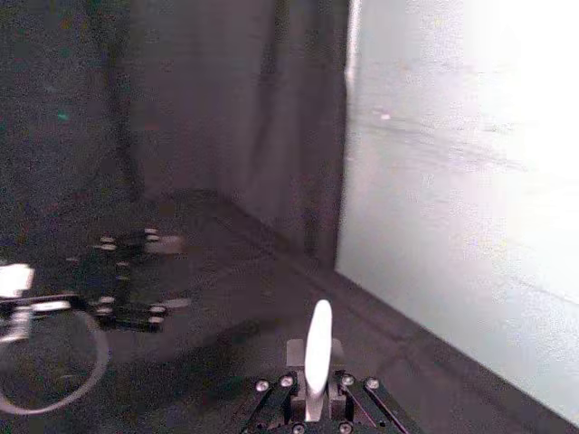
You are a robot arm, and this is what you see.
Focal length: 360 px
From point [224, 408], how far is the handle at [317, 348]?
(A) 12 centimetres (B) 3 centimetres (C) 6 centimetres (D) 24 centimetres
D
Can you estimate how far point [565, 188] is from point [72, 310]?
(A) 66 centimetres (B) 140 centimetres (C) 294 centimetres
A
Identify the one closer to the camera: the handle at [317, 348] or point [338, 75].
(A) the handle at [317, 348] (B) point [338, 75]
A
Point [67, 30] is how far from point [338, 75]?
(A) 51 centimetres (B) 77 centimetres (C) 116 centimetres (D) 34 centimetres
A
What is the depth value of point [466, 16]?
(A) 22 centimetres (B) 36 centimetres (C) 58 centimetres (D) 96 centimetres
C
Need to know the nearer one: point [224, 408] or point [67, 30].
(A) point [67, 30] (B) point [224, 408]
B
